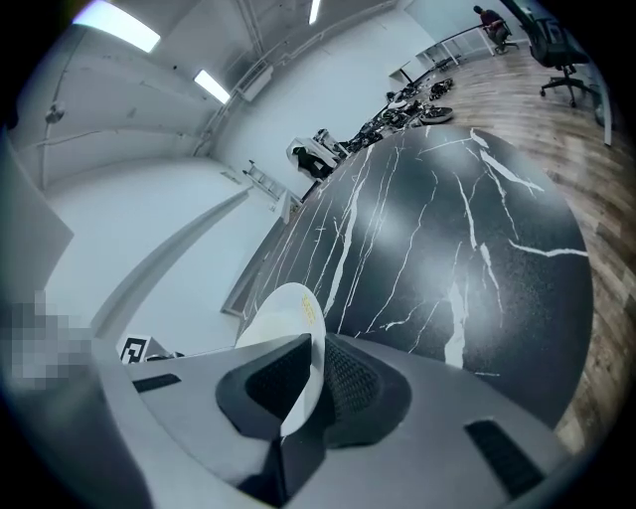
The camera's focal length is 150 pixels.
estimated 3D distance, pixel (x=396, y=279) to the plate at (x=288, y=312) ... 11.2cm
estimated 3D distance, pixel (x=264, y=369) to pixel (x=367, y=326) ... 10.2cm
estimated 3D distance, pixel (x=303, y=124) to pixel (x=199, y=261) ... 407.3cm
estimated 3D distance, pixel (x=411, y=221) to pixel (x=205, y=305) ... 145.6cm
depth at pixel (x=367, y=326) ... 13.3cm
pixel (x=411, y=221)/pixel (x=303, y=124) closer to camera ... pixel (x=411, y=221)
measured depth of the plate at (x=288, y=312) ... 14.8cm
